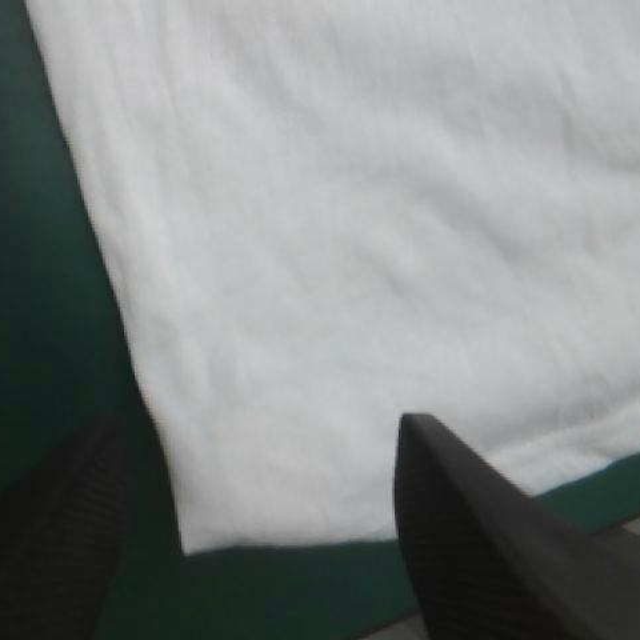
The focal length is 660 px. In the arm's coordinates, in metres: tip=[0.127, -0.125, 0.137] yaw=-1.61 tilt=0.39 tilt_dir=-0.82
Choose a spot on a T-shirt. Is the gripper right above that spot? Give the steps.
T-shirt: pixel (372, 240)
Spot straight below the gripper: (200, 383)
Gap right in the image ≈ 0.053 m
Gap up in the image ≈ 0.038 m
Image right, in the arm's axes = (cos(yaw), sin(yaw)) = (cos(-1.61), sin(-1.61)) = (-0.039, -0.999)
Image up, in the arm's axes = (-sin(yaw), cos(yaw)) = (0.999, -0.039)
Move = gap right × image right + gap up × image up = 0.053 × (-0.039, -0.999) + 0.038 × (0.999, -0.039) = (0.036, -0.054) m
Goal = tip + move = (0.127, -0.125) + (0.036, -0.054) = (0.163, -0.179) m
Distance to move = √(0.036² + (-0.054)²) = 0.065 m
Lined up (within 0.02 m)? 0.065 ≥ 0.02, so no
